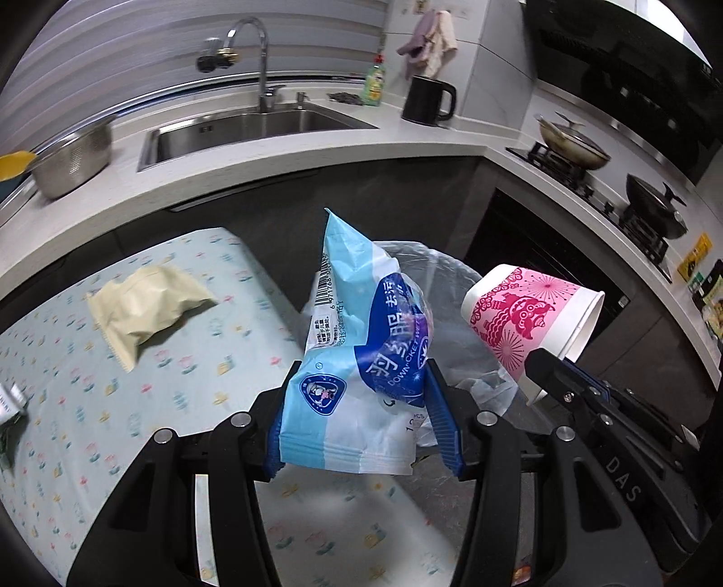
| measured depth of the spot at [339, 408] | 9.3 centimeters. |
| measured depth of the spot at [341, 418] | 9.3 centimeters. |
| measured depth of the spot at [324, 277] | 13.1 centimeters. |
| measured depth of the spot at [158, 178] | 33.6 centimeters. |
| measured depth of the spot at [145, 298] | 20.8 centimeters. |
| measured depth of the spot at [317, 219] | 59.6 centimeters. |
